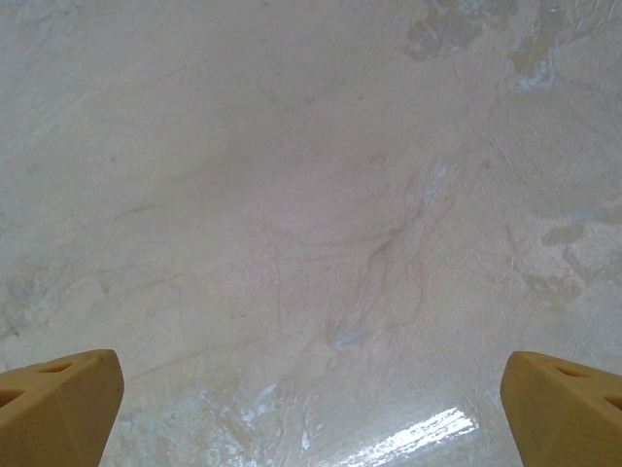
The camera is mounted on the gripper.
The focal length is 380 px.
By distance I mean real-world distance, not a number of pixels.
distance from point 619,345 to point 535,87?

13.0 cm

depth from camera for point 522,283

18.7 cm

I'd like to know the distance between point 522,283 and the table at pixel 291,195.

12.5 cm

What depth would a depth sensor at the camera report for point 535,87?

18.8 cm

Estimate the distance from the camera to the table at pixel 291,195.

20.9 cm

